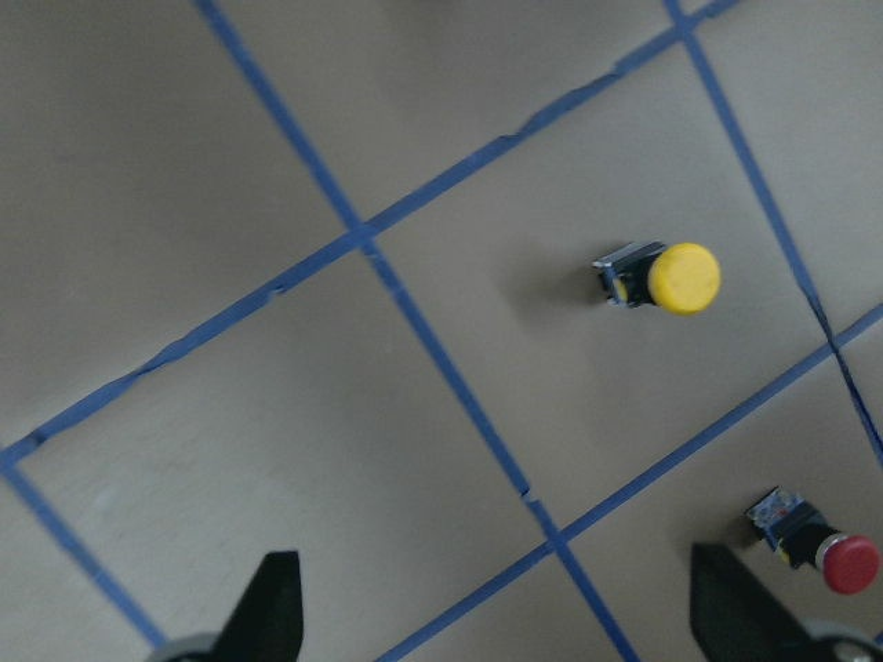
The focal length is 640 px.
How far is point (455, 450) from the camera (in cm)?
40.5
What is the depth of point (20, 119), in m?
0.33
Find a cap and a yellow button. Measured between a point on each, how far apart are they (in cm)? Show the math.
Cap: at (850, 562), depth ≈ 38.5 cm
Yellow button: at (685, 275), depth ≈ 33.2 cm
Offset across the image ≈ 20.7 cm
Depth offset = 38.5 − 33.2 = 5.3 cm
Straight-line distance = √(offset across the image² + depth offset²) = √(20.7² + 5.3²) = 21.4 cm
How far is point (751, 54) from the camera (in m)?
0.40
